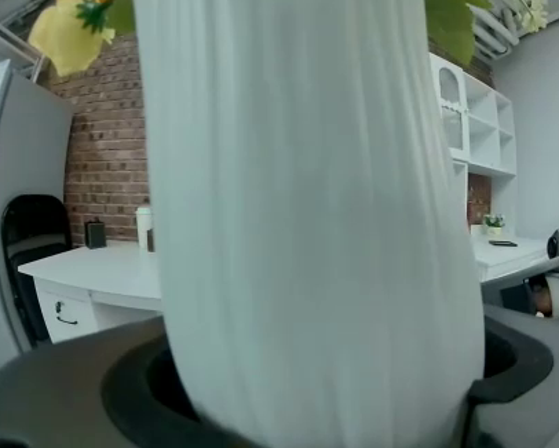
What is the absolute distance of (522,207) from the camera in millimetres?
967

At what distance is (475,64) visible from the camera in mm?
1158

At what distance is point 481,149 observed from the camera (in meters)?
1.02

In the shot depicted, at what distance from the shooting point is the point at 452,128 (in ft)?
2.90

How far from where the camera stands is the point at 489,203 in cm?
124.3

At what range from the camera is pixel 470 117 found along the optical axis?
2.913ft

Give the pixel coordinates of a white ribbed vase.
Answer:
[310,190]

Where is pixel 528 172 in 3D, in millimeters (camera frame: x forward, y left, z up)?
(902, -2011, 407)

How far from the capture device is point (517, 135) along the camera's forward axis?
0.96m

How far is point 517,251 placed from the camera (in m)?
0.73
